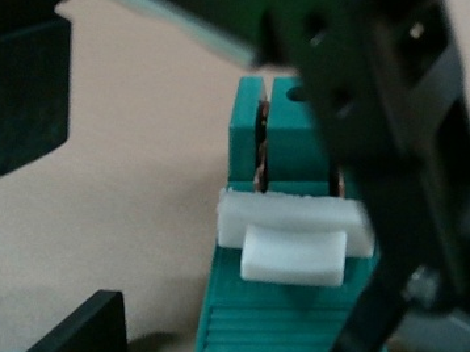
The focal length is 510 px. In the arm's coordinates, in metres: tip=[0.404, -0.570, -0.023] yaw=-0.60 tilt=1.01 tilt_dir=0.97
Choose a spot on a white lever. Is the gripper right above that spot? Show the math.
White lever: at (292, 241)
Spot straight below the gripper: (275, 316)
Error right in the picture ≈ 0.008 m
Error up in the picture ≈ -0.017 m (measured parallel to the ground, though from here the point appears above the landing spot)
Picture right, in the arm's axes = (cos(yaw), sin(yaw)) = (cos(-0.60), sin(-0.60)) = (0.825, -0.565)
Picture up, in the arm's axes = (-sin(yaw), cos(yaw)) = (0.565, 0.825)
Move = error right · picture right + error up · picture up = 0.008 · (0.825, -0.565) + (-0.017) · (0.565, 0.825) = (-0.003, -0.019) m
Goal = tip + move = (0.404, -0.570) + (-0.003, -0.019) = (0.401, -0.589) m
Distance to move = √((-0.003)² + (-0.019)²) = 0.019 m
Lined up (within 0.02 m)? 0.019 < 0.02, so yes
